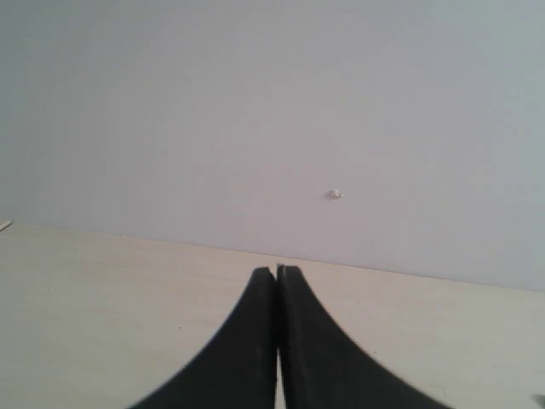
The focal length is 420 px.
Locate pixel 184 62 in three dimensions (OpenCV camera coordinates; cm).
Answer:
(-12.3, -17.5, 59.9)

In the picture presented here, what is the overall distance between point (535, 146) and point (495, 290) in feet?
0.841

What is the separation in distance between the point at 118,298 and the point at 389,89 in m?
0.476

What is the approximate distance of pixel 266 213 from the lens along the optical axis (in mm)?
694

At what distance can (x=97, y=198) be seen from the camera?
676 millimetres

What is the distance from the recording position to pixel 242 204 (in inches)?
27.02

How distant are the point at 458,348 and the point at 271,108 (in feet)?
1.361

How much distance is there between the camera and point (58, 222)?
2.269 feet

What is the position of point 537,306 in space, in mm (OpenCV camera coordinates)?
(444, 200, 704)

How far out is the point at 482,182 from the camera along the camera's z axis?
68.3cm

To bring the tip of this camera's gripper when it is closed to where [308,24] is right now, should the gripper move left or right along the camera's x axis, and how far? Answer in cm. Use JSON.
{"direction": "right", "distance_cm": 5.1}

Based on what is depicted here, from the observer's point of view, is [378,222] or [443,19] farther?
[378,222]

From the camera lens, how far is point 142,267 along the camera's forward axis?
627 mm

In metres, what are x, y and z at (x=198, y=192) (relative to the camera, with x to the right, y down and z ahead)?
(-0.116, 0.010, 0.675)

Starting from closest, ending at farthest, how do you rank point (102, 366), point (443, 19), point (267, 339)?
point (267, 339), point (102, 366), point (443, 19)

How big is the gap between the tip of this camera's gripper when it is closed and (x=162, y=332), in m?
0.416

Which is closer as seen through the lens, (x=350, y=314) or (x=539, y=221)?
(x=350, y=314)

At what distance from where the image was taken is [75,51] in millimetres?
590

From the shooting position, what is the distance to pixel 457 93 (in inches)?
24.68

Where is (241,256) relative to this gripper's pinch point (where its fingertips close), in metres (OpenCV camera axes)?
(-0.051, 0.089, 0.590)

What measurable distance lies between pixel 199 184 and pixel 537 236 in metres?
0.578

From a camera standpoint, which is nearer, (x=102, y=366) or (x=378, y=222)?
(x=102, y=366)

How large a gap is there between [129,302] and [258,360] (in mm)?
513

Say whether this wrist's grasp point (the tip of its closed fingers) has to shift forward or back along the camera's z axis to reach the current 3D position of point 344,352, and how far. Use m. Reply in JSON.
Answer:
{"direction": "back", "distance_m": 0.045}

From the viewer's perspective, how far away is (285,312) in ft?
0.298

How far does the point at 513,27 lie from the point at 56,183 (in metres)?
0.713

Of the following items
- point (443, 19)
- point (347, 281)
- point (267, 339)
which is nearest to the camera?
point (267, 339)
